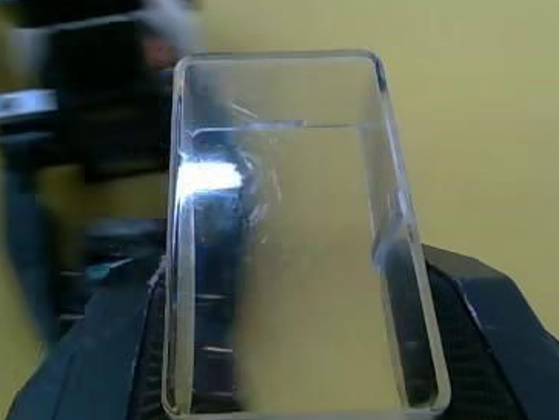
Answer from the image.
Q: Quick one: depth of the point at (210, 226)?
A: 9.8 centimetres
Q: Quick one: depth of the point at (336, 256)?
A: 10.2 centimetres
Q: Quick one: depth of the point at (288, 208)?
A: 10.5 centimetres
Q: Quick one: depth of the point at (162, 345)?
A: 7.7 centimetres
Q: Quick one: depth of the point at (117, 133)?
A: 18.8 centimetres
